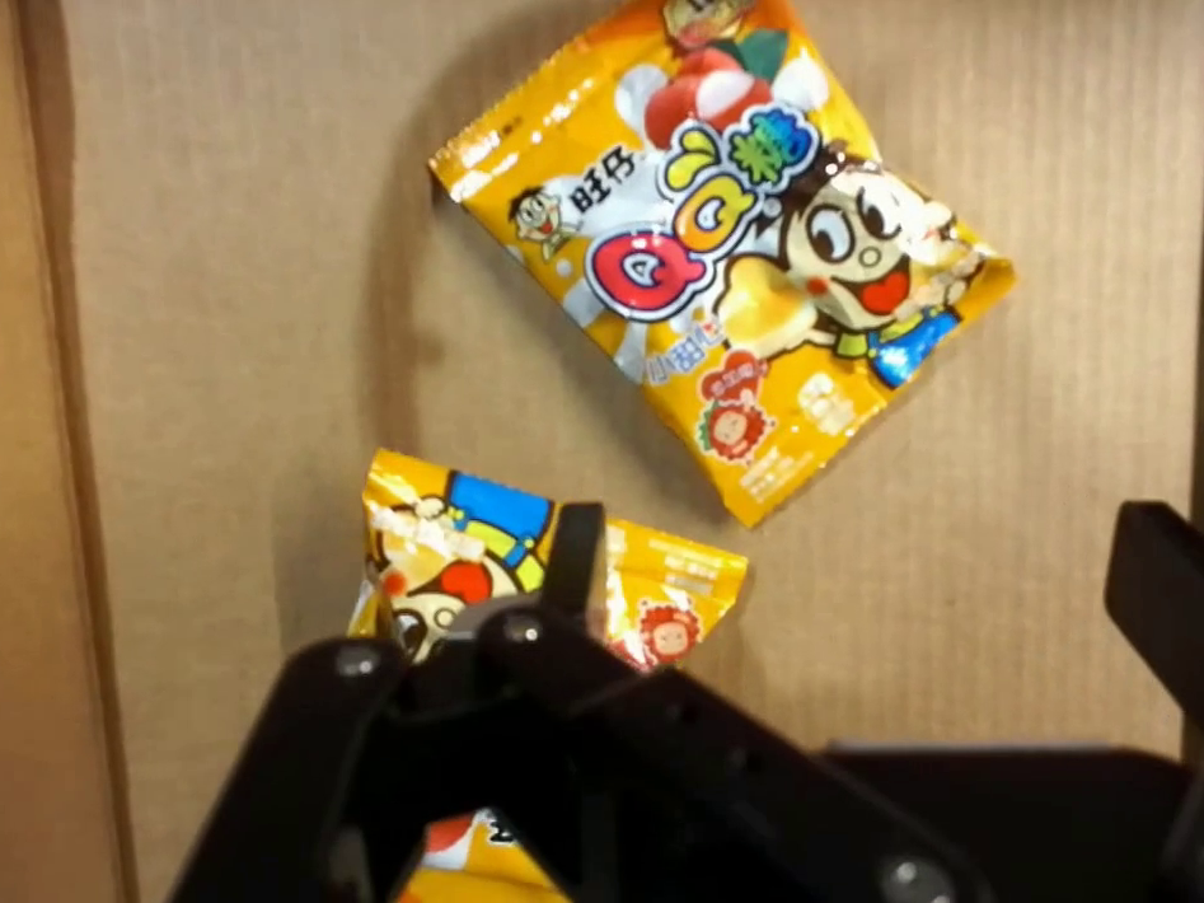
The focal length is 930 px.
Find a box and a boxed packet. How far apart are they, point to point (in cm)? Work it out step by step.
Box: pixel (196, 277), depth ≈ 21.1 cm
Boxed packet: pixel (767, 275), depth ≈ 21.3 cm
Gap across the image ≈ 12.9 cm
Depth gap = 21.3 - 21.1 = 0.2 cm
Total distance = √(gap across the image² + depth gap²) = √(12.9² + 0.2²) = 12.9 cm
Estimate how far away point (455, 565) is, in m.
0.207
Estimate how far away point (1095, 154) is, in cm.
23.3
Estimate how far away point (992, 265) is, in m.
0.216
